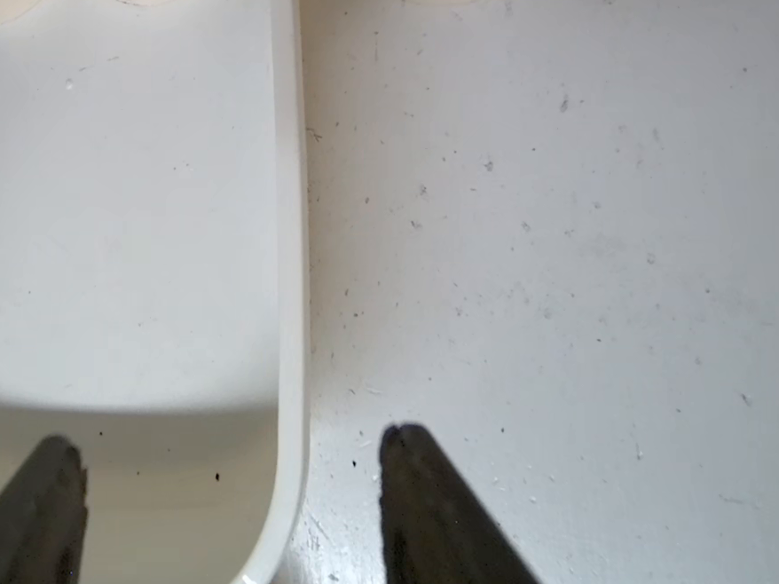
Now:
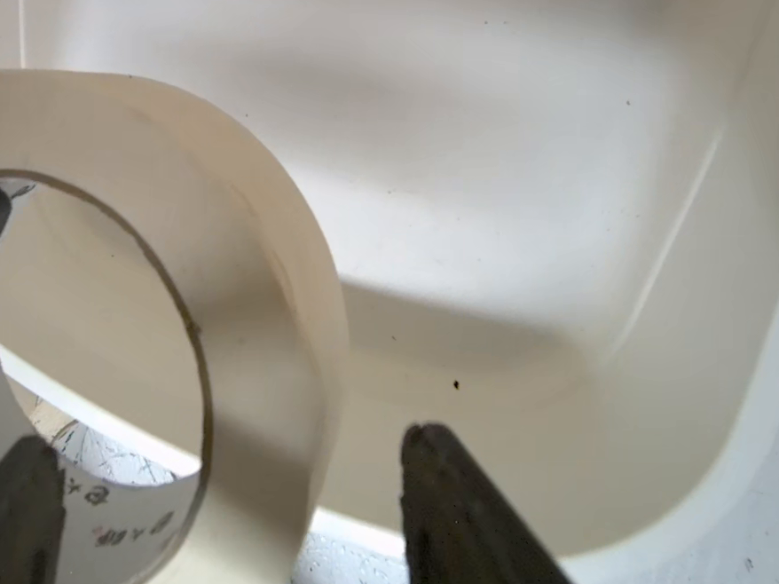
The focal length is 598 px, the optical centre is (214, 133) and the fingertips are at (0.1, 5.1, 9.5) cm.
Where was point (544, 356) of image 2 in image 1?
[269, 425]
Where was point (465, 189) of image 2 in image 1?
[189, 306]
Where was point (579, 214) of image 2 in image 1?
[259, 289]
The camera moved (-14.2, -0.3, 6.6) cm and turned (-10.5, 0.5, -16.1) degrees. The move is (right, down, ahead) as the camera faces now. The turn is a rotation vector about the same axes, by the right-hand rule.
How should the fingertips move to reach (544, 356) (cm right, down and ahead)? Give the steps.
Match in image 1: (269, 425)
Lens distortion: small
Corrected for the turn = (269, 425) rotated by (10.5, -0.5, 16.1) degrees = (197, 303)
Disparity in x = 197 - 544 = -347 px
Pixels from centre = 197 - 214 = -17 px
Depth = (focal length * move right - pixels from centre * move ahead) / disparity = (598 * (-14.2) - (-17) * 6.6) / (-347) = (-8491.6 - (-112.2)) / (-347) = -8379.4 / (-347) = 24.1 cm
Right of the camera ≈ 13.3 cm
Down from the camera ≈ 8.4 cm
Offset = (right, down, depth) - fingertips = (13.3, 8.4, 24.1) - (0.1, 5.1, 9.5) = (13.2, 3.3, 14.6) cm
If I closed now, would that point be between the fingertips? no
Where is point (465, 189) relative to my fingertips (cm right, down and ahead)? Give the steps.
Match in image 1: (189, 306)
Lens distortion: small
Corrected for the turn = (189, 306) rotated by (10.5, -0.5, 16.1) degrees = (154, 180)
Disparity in x = 154 - 465 = -311 px
Pixels from centre = 154 - 214 = -60 px
Depth = (focal length * move right - pixels from centre * move ahead) / disparity = (598 * (-14.2) - (-60) * 6.6) / (-311) = (-8491.6 - (-396)) / (-311) = -8095.6 / (-311) = 26.0 cm
Right of the camera = (x - centre x) * depth / focal length = (465 - 214) * 26.0 / 598 = 10.9 cm
Down from the camera = (y - centre y) * depth / focal length = (189 - 133) * 26.0 / 598 = 2.4 cm
Offset = (right, down, depth) - fingertips = (10.9, 2.4, 26.0) - (0.1, 5.1, 9.5) = (10.8, -2.7, 16.5) cm
If I closed now, would that point be between the fingertips? no
